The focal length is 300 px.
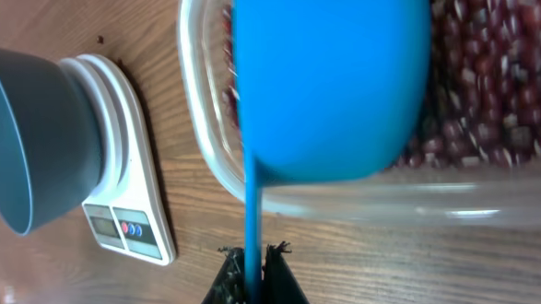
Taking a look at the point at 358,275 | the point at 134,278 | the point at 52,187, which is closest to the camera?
the point at 358,275

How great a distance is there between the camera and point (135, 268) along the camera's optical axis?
365 millimetres

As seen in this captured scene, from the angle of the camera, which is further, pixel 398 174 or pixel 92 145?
pixel 92 145

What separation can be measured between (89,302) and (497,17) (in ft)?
2.008

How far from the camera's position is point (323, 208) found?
113 millimetres

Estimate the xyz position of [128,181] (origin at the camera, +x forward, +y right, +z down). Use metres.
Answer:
(0.286, -0.138, 0.029)

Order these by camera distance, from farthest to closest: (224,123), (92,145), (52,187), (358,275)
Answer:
1. (92,145)
2. (52,187)
3. (358,275)
4. (224,123)

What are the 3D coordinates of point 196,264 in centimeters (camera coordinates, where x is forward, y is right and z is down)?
(28.7, -7.1, 11.0)

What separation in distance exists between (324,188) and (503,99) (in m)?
0.065

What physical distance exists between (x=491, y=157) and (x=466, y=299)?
0.101 metres

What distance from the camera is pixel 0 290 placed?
892 millimetres

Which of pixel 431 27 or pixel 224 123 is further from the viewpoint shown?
pixel 224 123

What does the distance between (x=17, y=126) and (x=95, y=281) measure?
1.126 feet

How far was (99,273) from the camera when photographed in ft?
1.427

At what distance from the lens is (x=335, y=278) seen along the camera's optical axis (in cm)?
20.0

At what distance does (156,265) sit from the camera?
0.333 metres

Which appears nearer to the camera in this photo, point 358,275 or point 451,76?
point 451,76

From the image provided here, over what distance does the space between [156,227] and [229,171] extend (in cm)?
18.2

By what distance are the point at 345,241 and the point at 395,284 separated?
1.44 inches

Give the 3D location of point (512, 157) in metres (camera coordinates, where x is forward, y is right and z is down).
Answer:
(0.093, 0.075, 0.002)

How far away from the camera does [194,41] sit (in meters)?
0.136

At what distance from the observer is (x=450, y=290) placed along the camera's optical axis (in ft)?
0.524

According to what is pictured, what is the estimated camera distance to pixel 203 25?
0.450 ft
